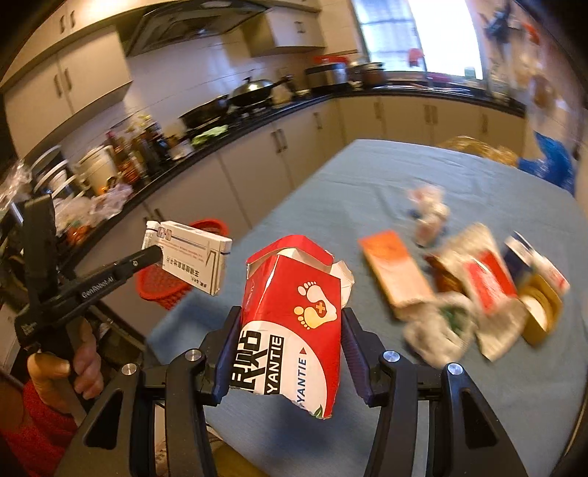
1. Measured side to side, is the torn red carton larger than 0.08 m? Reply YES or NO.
NO
